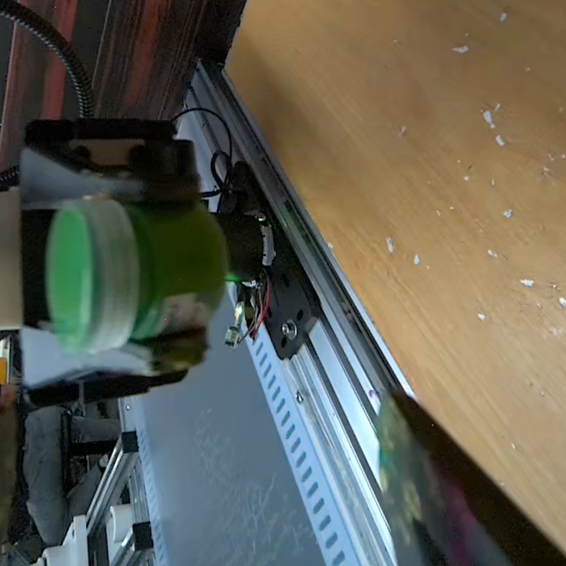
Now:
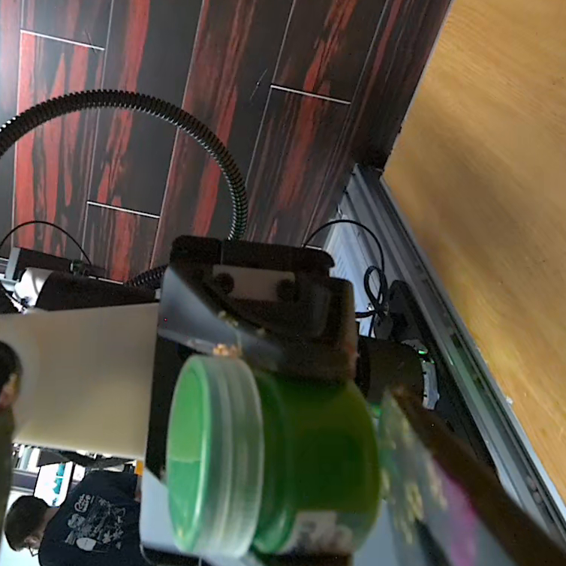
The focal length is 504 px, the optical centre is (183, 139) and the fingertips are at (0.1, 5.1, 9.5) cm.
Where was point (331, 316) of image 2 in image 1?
[179, 163]
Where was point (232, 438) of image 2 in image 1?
[109, 253]
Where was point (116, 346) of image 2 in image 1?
out of view
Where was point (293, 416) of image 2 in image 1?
[156, 230]
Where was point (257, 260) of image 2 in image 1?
[109, 132]
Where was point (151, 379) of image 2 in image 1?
[19, 254]
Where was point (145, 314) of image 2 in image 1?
[5, 198]
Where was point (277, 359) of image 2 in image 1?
[140, 191]
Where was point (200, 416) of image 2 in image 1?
[79, 246]
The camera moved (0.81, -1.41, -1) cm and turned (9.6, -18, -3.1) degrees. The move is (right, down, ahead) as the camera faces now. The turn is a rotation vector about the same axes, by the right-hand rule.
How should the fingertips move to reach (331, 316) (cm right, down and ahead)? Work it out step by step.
Match in image 1: (179, 163)
Lens distortion: small, but non-square pixels can throw off triangulation
Estimated depth ≈ 15.7 cm
Right of the camera ≈ 4.6 cm
Down from the camera ≈ 5.1 cm
Offset = (right, down, depth) - fingertips = (4.6, 5.1, 15.7) - (0.1, 5.1, 9.5) = (4.5, 0.0, 6.2) cm
Between the fingers? no
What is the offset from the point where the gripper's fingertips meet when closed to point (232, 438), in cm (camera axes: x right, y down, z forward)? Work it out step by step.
Match in image 1: (109, 253)
Lens distortion: small, but non-square pixels can throw off triangulation
Estimated depth ≈ 9.5 cm
Right of the camera ≈ 0.9 cm
Down from the camera ≈ 5.3 cm
Offset = (right, down, depth) - fingertips = (0.9, 5.3, 9.5) - (0.1, 5.1, 9.5) = (0.8, 0.2, 0.0) cm
Between the fingers? yes
